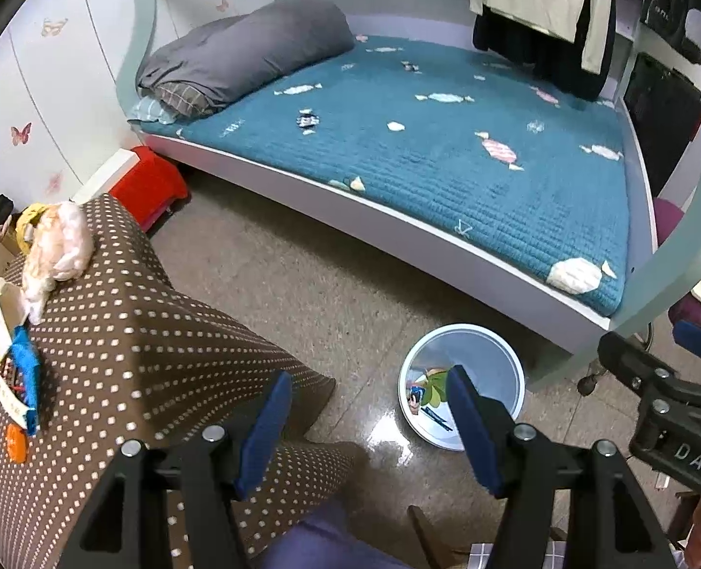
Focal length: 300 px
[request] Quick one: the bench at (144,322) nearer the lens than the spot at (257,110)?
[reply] yes
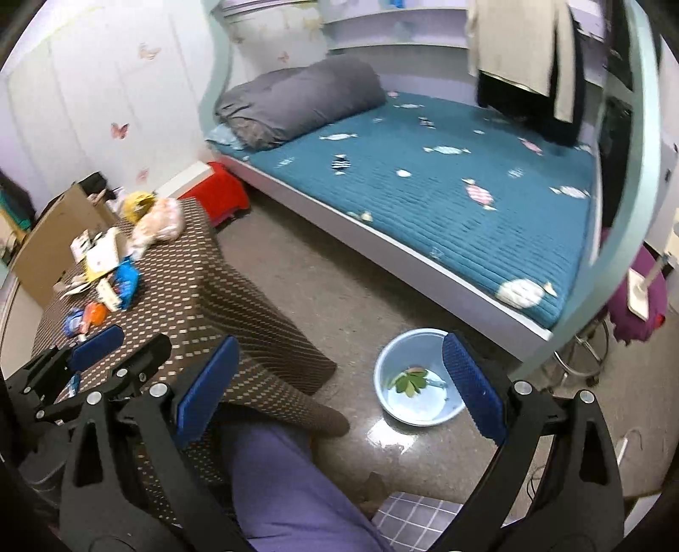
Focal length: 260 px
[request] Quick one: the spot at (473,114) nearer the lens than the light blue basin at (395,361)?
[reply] no
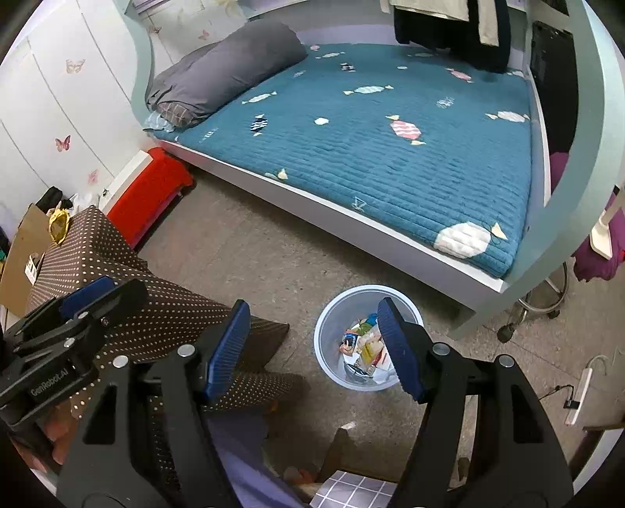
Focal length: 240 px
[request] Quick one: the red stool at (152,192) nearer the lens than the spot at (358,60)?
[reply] no
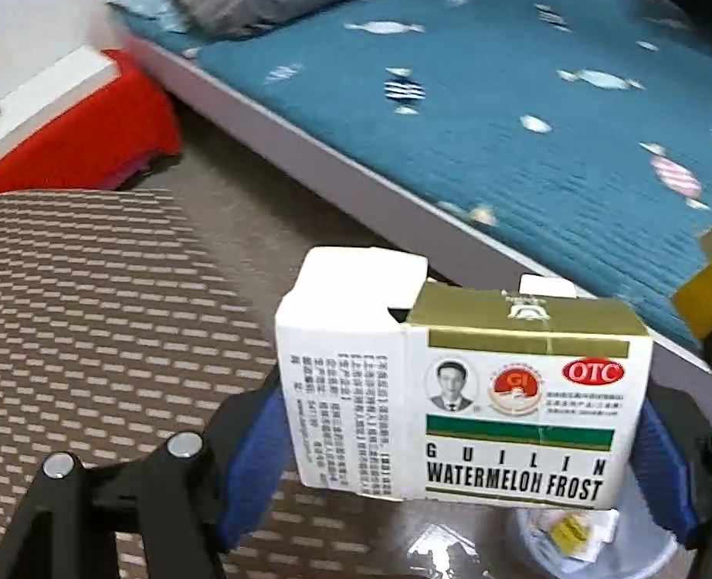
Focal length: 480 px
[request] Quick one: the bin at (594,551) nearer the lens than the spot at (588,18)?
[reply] yes
